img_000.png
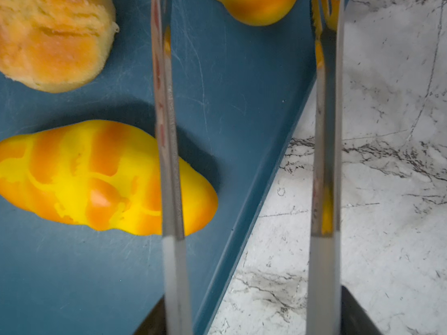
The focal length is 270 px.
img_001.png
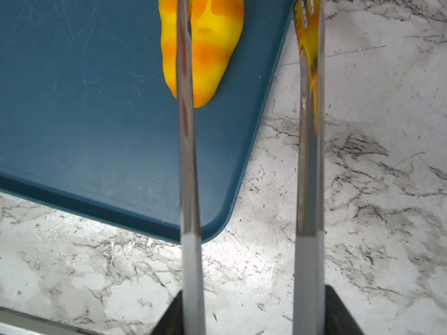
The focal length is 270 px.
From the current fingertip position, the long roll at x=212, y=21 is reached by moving 0.03 meters left, 0.08 meters up and 0.14 meters forward.
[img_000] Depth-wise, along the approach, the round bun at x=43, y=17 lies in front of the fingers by 0.08 meters.
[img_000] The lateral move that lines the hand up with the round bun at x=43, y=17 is 0.10 meters left.
